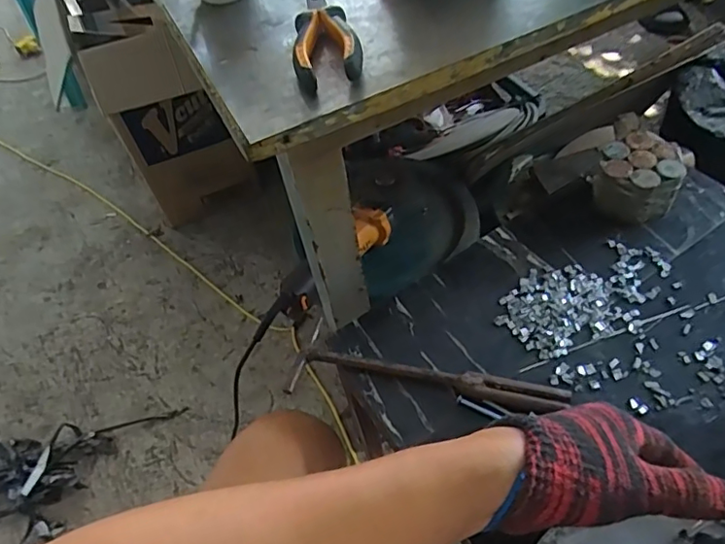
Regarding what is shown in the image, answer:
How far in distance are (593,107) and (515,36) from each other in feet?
2.03

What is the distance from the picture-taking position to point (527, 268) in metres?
0.52

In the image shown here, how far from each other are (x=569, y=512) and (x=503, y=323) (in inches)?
8.14

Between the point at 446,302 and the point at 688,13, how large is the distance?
1.73 m

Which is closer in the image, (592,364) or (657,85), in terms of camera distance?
(592,364)

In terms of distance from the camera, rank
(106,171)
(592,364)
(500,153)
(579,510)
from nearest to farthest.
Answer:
1. (579,510)
2. (592,364)
3. (500,153)
4. (106,171)

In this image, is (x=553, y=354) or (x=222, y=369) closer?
(x=553, y=354)

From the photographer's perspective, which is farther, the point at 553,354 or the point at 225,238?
the point at 225,238

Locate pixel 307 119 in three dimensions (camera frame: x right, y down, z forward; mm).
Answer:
(-41, -114, 419)

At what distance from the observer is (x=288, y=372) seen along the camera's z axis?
119.3cm

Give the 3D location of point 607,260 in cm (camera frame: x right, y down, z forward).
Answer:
(22.6, -1.0, 51.7)

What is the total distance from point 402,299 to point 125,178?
1292 millimetres

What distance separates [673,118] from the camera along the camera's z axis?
108.0 cm

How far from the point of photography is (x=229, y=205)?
57.64 inches

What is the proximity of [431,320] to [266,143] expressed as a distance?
0.693ft

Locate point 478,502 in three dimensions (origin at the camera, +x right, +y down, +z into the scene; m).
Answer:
(0.062, 0.123, 0.298)

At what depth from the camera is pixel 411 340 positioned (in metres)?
0.49

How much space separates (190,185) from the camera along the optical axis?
138.6 cm

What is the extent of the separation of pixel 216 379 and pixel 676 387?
3.023ft

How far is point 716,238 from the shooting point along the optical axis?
0.52 meters

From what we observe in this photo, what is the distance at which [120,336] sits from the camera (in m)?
1.25

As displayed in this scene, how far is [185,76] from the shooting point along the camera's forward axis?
106.5 centimetres

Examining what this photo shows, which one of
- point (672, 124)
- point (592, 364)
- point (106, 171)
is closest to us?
point (592, 364)
